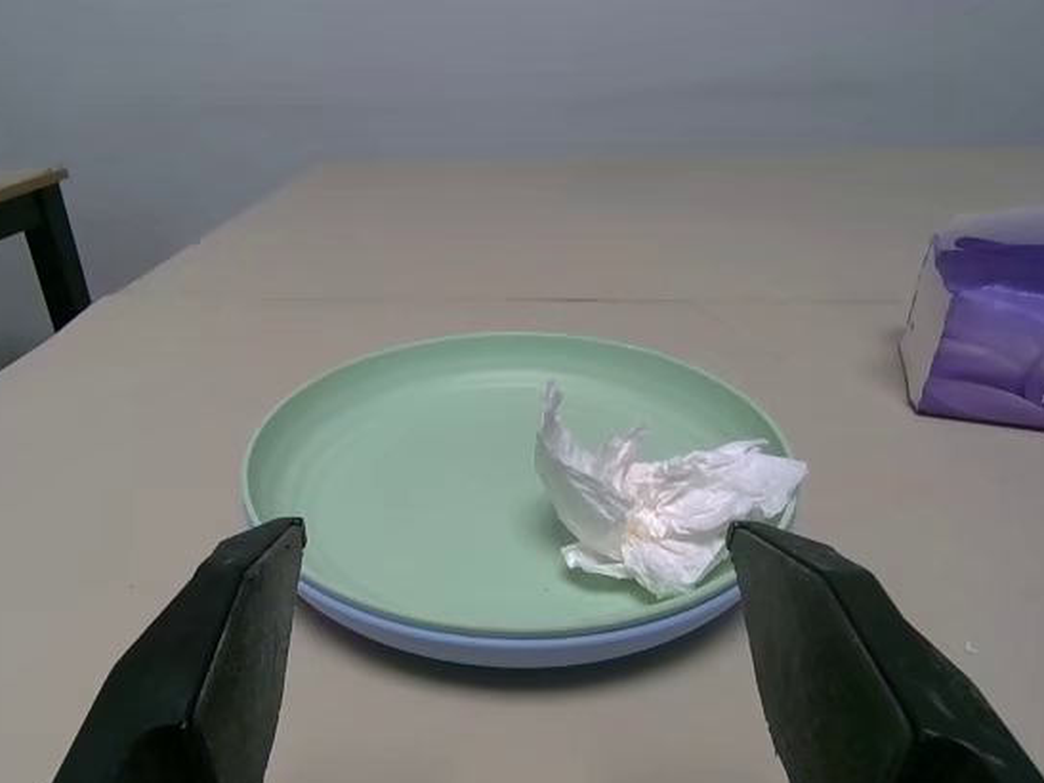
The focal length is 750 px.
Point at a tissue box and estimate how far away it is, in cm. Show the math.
Location: (981, 323)
Edge pixels: (978, 216), (978, 419)
Size in the image = 419 - 216 = 203 px
True size: about 8.8 cm
Depth = focal length * true size / size in the image = 750 * 8.8 / 203 = 32.5 cm
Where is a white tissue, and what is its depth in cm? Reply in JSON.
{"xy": [646, 520], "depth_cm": 21.8}
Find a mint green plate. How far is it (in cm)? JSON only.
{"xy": [399, 453], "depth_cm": 30.2}
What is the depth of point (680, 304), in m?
0.464
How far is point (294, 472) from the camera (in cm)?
28.3
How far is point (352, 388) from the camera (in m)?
0.325
